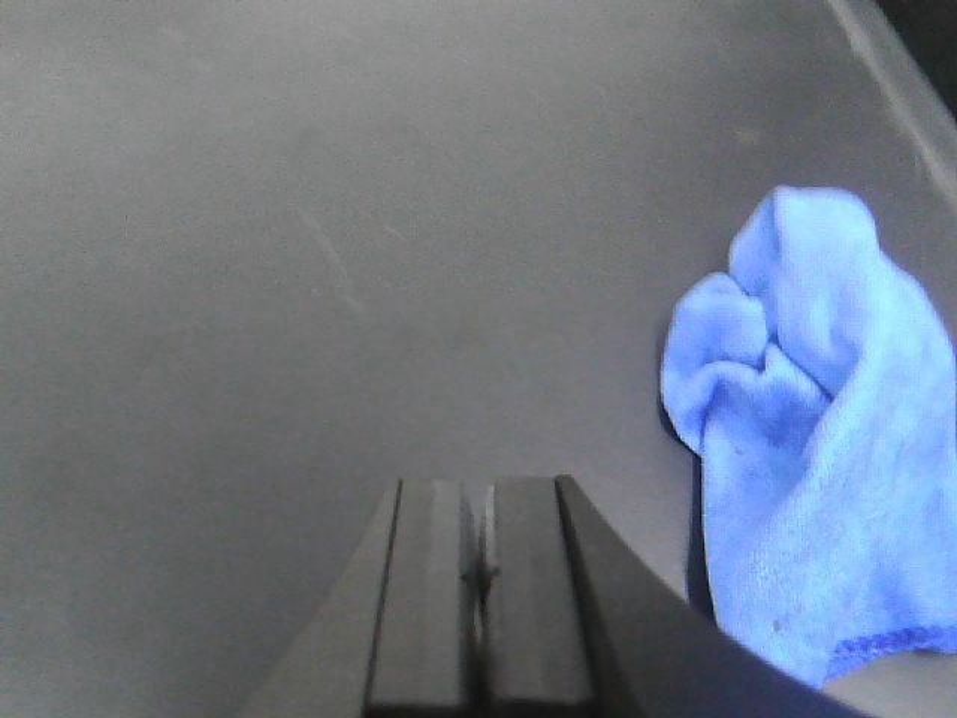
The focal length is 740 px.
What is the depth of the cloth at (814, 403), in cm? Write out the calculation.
Actual span ~ 15.3 cm
Edge pixels: (764, 199), (876, 657)
Span in the image = sqrt((876 - 764)**2 + (657 - 199)**2) = 471 px
Depth = focal length * actual span / span in the image = 740 * 15.3 / 471 = 24.0 cm
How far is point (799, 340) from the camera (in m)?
0.241
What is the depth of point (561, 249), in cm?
31.9
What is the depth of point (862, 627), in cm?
22.1
